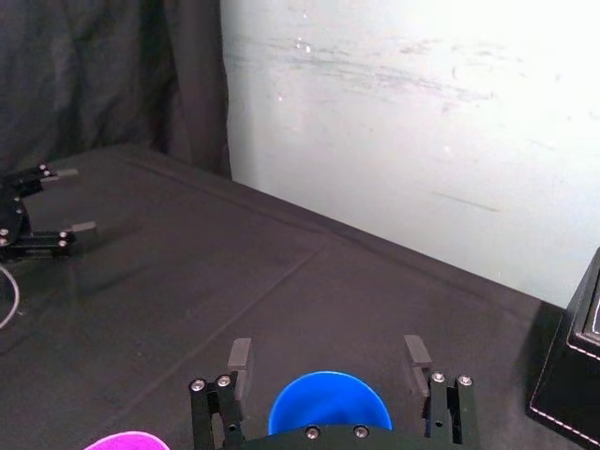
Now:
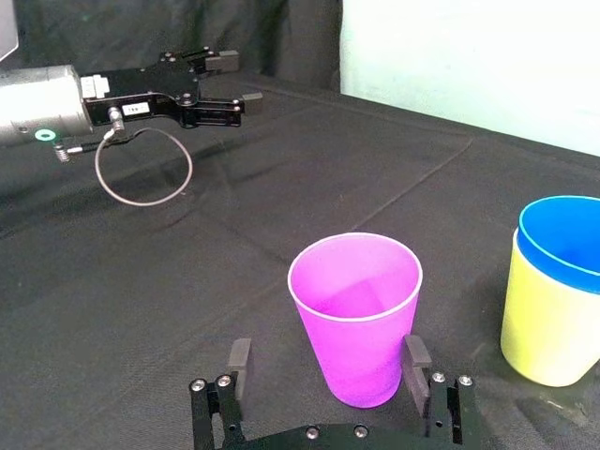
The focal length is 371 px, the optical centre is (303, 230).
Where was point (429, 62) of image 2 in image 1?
[313, 139]
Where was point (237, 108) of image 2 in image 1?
[63, 243]
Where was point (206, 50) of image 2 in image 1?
[42, 169]
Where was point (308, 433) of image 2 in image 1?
on the gripper
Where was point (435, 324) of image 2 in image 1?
out of view
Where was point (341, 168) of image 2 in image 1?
[199, 274]
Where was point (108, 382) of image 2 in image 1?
out of view
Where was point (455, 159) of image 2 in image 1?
[308, 262]
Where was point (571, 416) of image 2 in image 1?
out of view
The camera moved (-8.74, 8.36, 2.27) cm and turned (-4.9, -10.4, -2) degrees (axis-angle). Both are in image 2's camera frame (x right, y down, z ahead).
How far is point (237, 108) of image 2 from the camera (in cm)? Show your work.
Match in image 1: (63, 243)
Lens distortion: small
Without the rotation = (63, 243) rotated by (4.9, 10.4, 2) degrees = (149, 205)
Shift in y = 205 - 108 = 97 px
Pixels from centre = 205 - 230 = -25 px
Depth = (focal length * move down - pixels from centre * move ahead) / shift = (371 * 8.36 - (-25) * 2.27) / 97 = (3101.56 - (-56.75)) / 97 = 3158.31 / 97 = 32.6 cm
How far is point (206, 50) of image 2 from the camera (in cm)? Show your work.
Match in image 1: (42, 169)
Lens distortion: small
Without the rotation = (42, 169) rotated by (4.9, 10.4, 2) degrees = (131, 136)
Shift in y = 136 - 50 = 86 px
Pixels from centre = 136 - 230 = -94 px
Depth = (focal length * move down - pixels from centre * move ahead) / shift = (371 * 8.36 - (-94) * 2.27) / 86 = (3101.56 - (-213.38)) / 86 = 3314.94 / 86 = 38.5 cm
